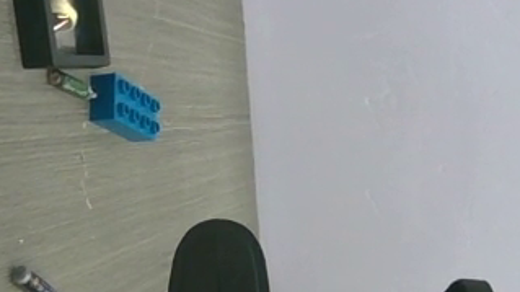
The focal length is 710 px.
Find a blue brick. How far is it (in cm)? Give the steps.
Pixel: (123, 111)
Endpoints: (125, 77), (125, 137)
Apparent size = 137 - 77 = 60 px
True size ≈ 4.1 cm
Distance from the camera = focal length × true size / apparent size = 710 × 4.1 / 60 = 48.5 cm
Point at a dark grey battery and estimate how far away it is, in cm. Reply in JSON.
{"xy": [36, 287], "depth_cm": 39.3}
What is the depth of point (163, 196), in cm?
57.6
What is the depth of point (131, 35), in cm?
52.8
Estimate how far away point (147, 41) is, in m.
0.556
